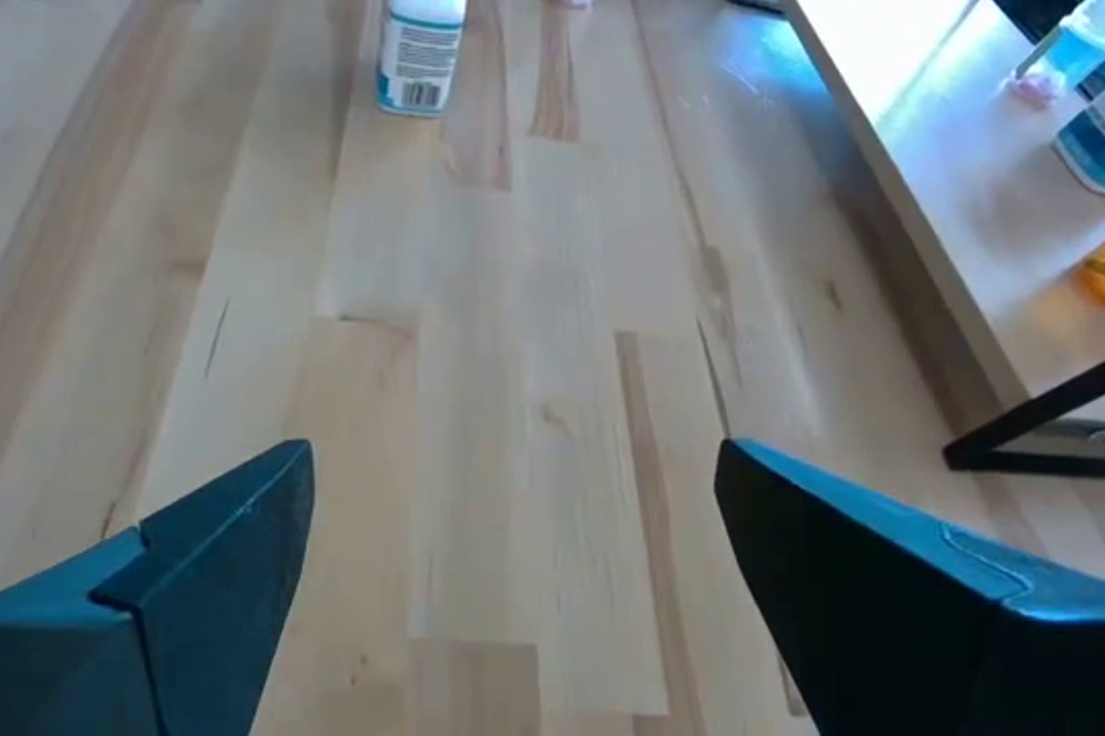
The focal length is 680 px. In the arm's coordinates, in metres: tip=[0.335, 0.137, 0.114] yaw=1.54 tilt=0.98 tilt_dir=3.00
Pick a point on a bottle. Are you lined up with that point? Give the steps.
Bottle: at (416, 81)
Going straight down, the gripper lands at: (446, 646)
Error right in the image ≈ -0.024 m
Error up in the image ≈ 0.266 m
Image right, in the arm's axes = (cos(yaw), sin(yaw)) = (cos(1.54), sin(1.54)) = (0.031, 1.000)
Image up, in the arm's axes = (-sin(yaw), cos(yaw)) = (-1.000, 0.031)
Move = error right × image right + error up × image up = -0.024 × (0.031, 1.000) + 0.266 × (-1.000, 0.031) = (-0.267, -0.016) m
Goal = tip + move = (0.335, 0.137) + (-0.267, -0.016) = (0.068, 0.121) m
Length of the move = √((-0.267)² + (-0.016)²) = 0.267 m
Lined up (within 0.02 m)? 0.267 ≥ 0.02, so no
